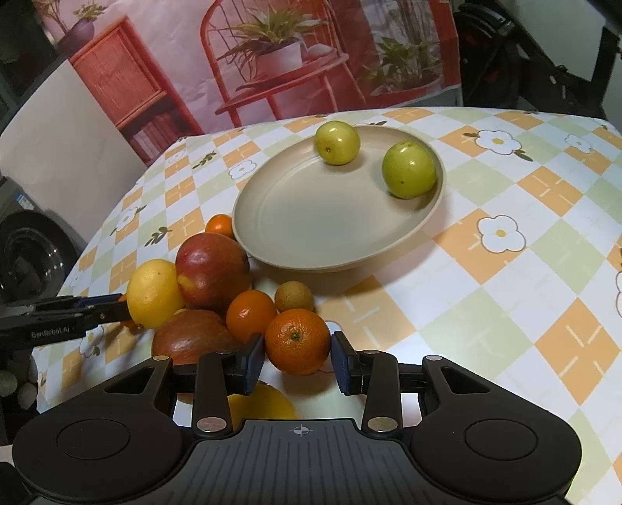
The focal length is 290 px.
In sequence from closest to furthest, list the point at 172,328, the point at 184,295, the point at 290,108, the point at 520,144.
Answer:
1. the point at 172,328
2. the point at 184,295
3. the point at 520,144
4. the point at 290,108

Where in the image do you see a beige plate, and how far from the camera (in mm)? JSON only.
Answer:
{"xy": [311, 218], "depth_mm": 261}

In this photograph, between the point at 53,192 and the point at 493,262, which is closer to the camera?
the point at 493,262

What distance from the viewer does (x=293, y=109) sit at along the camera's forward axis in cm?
83.1

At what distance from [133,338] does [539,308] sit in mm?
354

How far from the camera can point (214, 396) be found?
69 mm

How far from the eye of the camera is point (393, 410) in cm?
6.0

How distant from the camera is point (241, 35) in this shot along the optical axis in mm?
610

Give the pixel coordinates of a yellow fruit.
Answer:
(259, 402)

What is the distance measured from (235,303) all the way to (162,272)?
0.272 ft

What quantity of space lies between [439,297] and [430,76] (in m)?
1.098

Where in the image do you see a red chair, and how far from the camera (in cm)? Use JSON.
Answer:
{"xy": [274, 81], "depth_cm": 74.6}

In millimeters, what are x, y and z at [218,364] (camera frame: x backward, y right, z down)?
(-88, -25, 30)

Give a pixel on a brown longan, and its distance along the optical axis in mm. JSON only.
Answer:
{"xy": [294, 296], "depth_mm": 192}

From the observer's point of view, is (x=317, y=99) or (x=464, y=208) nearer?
(x=464, y=208)

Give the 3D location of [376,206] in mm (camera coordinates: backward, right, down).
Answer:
(-241, 68, -57)

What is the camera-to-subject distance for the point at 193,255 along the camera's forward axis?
0.666 ft

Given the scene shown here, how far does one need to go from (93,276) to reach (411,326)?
448mm

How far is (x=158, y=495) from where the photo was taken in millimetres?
35

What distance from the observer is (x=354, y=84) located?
81.9 cm

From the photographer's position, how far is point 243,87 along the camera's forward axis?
73.3 centimetres
